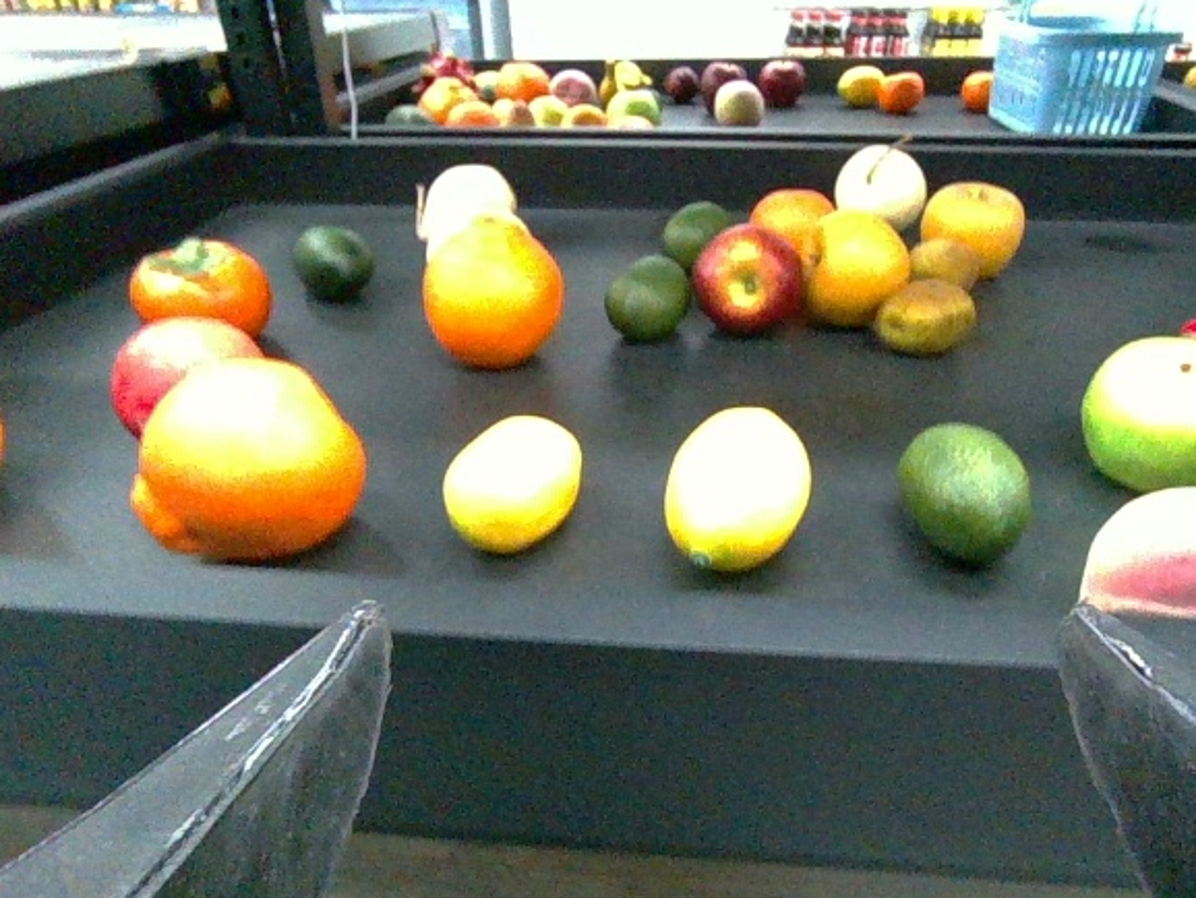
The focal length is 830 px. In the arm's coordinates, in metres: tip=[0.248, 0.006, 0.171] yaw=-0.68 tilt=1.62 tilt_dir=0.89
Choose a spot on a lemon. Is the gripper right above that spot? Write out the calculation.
Lemon: pixel (737, 487)
Spot straight below the gripper: below the picture
Offset right in the picture ≈ 0.027 m
Offset up in the picture ≈ 0.242 m
Picture right, in the arm's axes = (cos(yaw), sin(yaw)) = (cos(-0.68), sin(-0.68)) = (0.778, -0.629)
Picture up, in the arm's axes = (-sin(yaw), cos(yaw)) = (0.629, 0.778)
Move = offset right * picture right + offset up * picture up = 0.027 * (0.778, -0.629) + 0.242 * (0.629, 0.778) = (0.173, 0.171) m
Goal = tip + move = (0.248, 0.006) + (0.173, 0.171) = (0.421, 0.177) m
Length of the move = sqrt(0.173^2 + 0.171^2) = 0.243 m
Lined up (within 0.02 m)? 0.243 >= 0.02, so no
